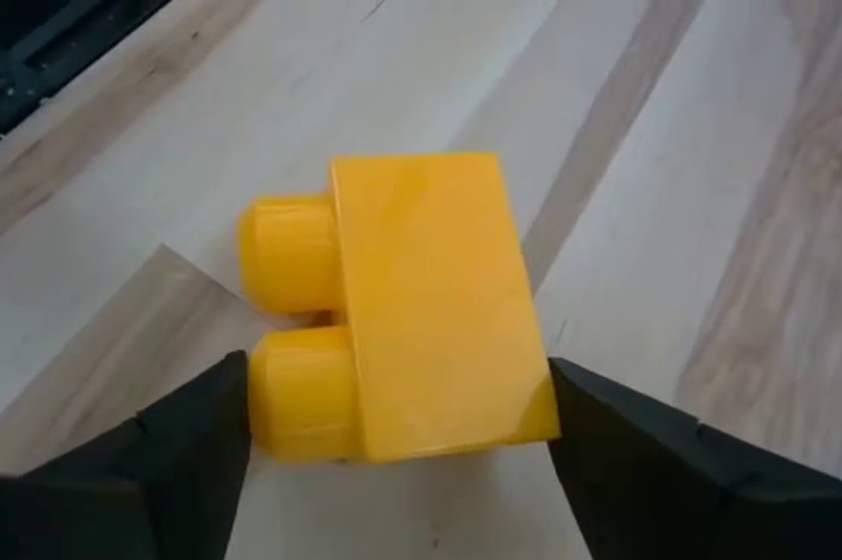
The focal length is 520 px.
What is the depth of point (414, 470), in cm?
12.1
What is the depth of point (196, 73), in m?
0.155
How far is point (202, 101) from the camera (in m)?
0.152
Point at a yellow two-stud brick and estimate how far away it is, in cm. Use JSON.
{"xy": [432, 303], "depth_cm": 9.9}
